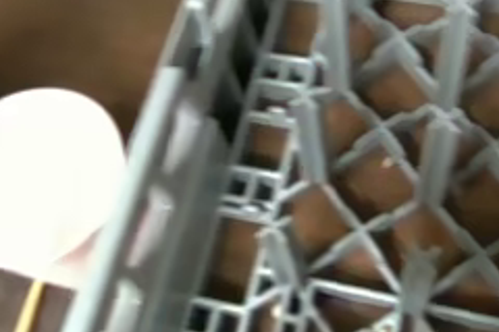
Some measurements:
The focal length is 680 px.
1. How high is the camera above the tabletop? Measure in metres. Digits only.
0.31
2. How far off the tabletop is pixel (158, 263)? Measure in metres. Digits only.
0.06
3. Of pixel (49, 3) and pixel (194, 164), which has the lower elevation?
pixel (49, 3)
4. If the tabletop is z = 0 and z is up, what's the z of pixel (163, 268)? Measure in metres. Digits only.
0.05
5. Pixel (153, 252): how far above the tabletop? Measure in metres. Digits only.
0.06
